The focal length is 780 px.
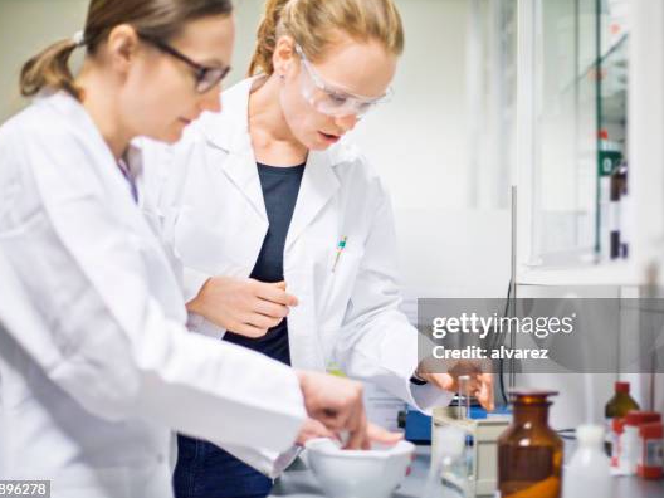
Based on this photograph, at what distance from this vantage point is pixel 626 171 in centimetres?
107

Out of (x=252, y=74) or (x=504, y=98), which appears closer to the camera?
(x=252, y=74)

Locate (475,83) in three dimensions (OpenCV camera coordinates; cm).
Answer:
(64, -73, 344)

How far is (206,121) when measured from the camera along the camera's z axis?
150cm

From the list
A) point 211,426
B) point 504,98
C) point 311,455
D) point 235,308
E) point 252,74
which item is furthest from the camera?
point 504,98

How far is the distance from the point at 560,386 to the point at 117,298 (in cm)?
101

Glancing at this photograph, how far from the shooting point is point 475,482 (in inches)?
45.8

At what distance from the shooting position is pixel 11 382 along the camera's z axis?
935mm

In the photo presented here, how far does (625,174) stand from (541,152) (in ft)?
1.68

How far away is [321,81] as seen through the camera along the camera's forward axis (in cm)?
128

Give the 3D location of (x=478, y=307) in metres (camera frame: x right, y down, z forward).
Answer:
(0.40, 0.16, 2.12)

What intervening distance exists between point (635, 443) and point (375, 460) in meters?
0.51

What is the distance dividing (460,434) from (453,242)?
1.15m

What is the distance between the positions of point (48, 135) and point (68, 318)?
0.21m

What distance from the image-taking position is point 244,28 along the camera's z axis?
3428 mm

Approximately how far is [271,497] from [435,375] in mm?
380

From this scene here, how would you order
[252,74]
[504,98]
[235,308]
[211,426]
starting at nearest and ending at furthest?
[211,426]
[235,308]
[252,74]
[504,98]

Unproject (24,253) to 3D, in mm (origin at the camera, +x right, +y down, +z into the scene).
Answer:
(-340, 5, 868)

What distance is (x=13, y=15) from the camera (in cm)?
351

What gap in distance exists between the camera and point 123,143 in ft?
3.34

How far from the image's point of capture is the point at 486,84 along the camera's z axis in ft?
11.3

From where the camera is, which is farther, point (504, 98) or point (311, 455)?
point (504, 98)
